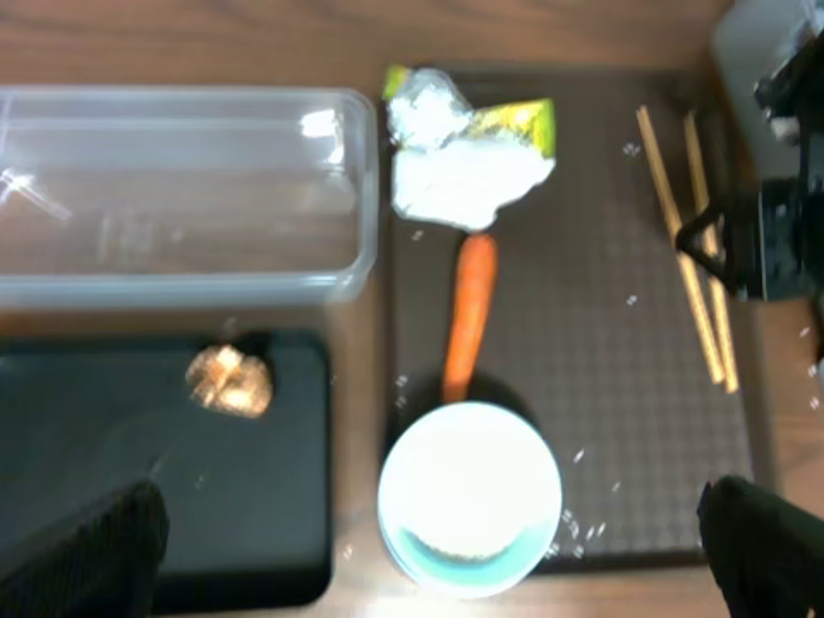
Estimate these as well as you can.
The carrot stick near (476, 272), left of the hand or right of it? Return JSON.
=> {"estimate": "right"}
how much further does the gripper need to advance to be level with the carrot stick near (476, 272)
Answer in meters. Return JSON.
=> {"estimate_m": 0.319}
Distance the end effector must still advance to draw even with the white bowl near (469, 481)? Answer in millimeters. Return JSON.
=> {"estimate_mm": 232}
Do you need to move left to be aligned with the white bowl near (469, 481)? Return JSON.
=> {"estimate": false}
